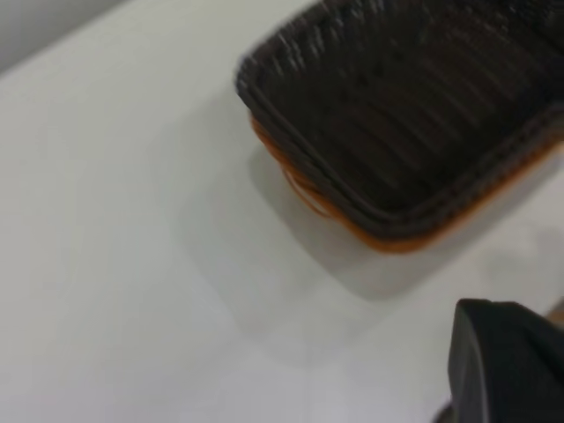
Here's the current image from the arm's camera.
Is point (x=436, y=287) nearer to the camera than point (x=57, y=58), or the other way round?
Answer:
The nearer one is point (x=436, y=287).
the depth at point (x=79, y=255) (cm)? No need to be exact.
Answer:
47 centimetres, roughly.
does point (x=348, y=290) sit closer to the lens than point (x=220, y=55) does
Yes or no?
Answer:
yes
